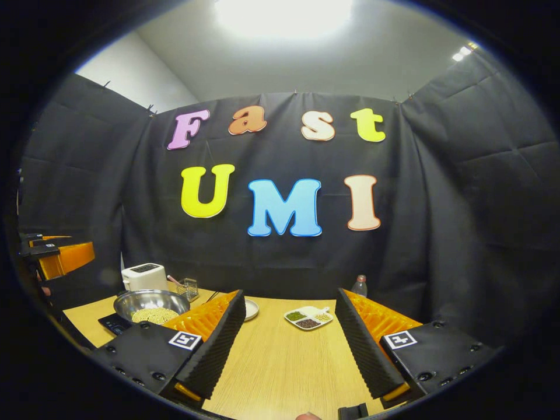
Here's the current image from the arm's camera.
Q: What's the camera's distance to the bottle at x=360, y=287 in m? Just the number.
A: 0.556
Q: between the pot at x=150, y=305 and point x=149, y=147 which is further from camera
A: point x=149, y=147
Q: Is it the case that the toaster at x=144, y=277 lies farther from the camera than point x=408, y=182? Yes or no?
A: no
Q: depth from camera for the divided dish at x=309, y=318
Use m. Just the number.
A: 0.602
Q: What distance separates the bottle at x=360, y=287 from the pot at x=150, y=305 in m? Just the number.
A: 0.776
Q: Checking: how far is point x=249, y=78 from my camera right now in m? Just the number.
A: 1.771
